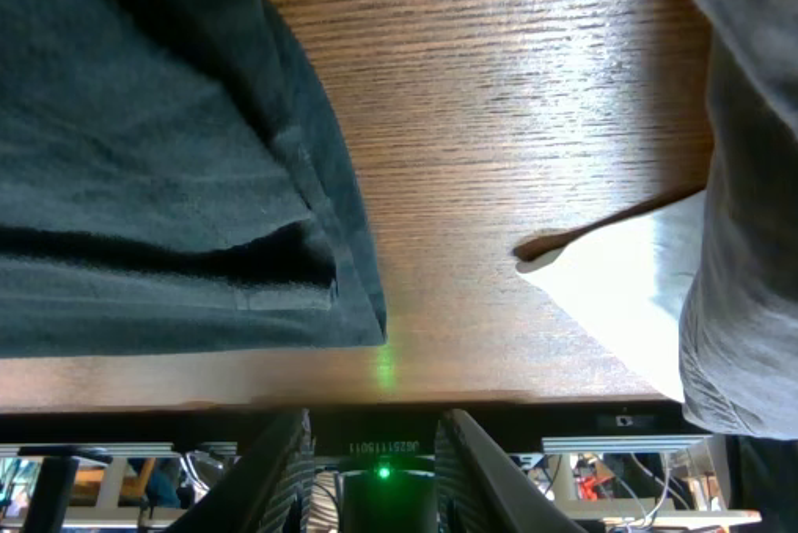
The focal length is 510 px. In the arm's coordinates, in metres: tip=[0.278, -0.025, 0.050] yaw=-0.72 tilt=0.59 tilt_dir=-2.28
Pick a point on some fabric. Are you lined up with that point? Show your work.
Fabric: at (120, 216)
Where the gripper would land: (371, 178)
Error right in the image ≈ -0.061 m
Error up in the image ≈ -0.002 m
Image right, in the arm's axes = (cos(yaw), sin(yaw)) = (cos(-0.72), sin(-0.72)) = (0.752, -0.659)
Image up, in the arm's axes = (-sin(yaw), cos(yaw)) = (0.659, 0.752)
Move = error right × image right + error up × image up = -0.061 × (0.752, -0.659) + (-0.002) × (0.659, 0.752) = (-0.047, 0.039) m
New position = tip + move = (0.278, -0.025) + (-0.047, 0.039) = (0.231, 0.014) m
Length of the move = √((-0.047)² + 0.039²) = 0.061 m
Lined up (within 0.02 m)? 0.061 ≥ 0.02, so no
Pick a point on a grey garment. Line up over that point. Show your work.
Grey garment: at (779, 319)
Where the gripper would land: (371, 178)
Error right in the image ≈ 0.065 m
Error up in the image ≈ 0.025 m, after correcting for the viewing angle (in raw pixels, the point is below the landing spot)
Image right, in the arm's axes = (cos(yaw), sin(yaw)) = (cos(-0.72), sin(-0.72)) = (0.752, -0.659)
Image up, in the arm's axes = (-sin(yaw), cos(yaw)) = (0.659, 0.752)
Move = error right × image right + error up × image up = 0.065 × (0.752, -0.659) + 0.025 × (0.659, 0.752) = (0.065, -0.024) m
New position = tip + move = (0.278, -0.025) + (0.065, -0.024) = (0.343, -0.049) m
Length of the move = √(0.065² + (-0.024)²) = 0.069 m
Lined up already (within 0.02 m)? 0.069 ≥ 0.02, so no
